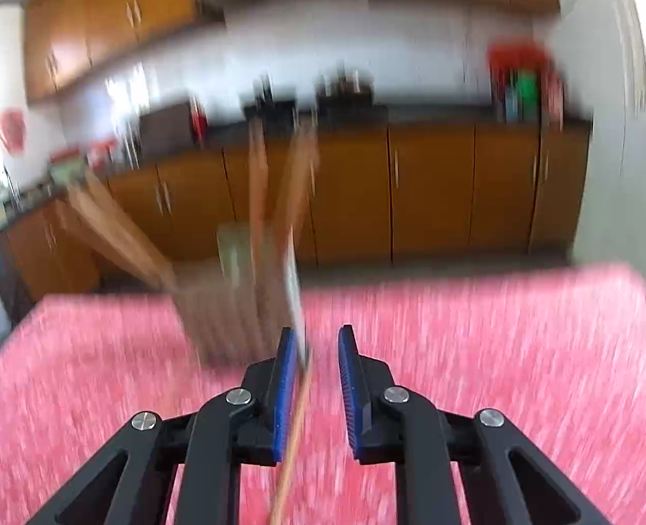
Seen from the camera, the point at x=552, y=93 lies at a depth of 1142 mm.
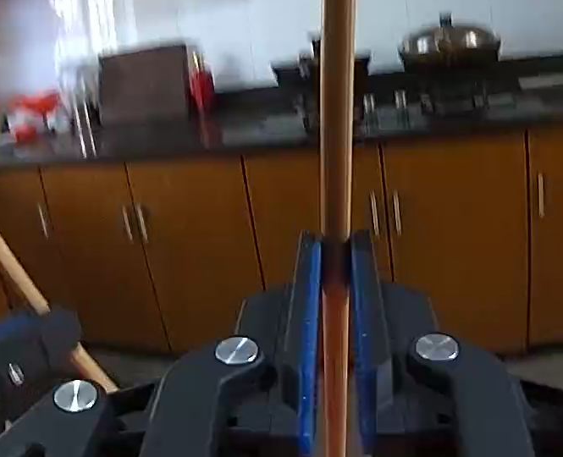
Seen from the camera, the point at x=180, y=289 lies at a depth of 1652 mm.
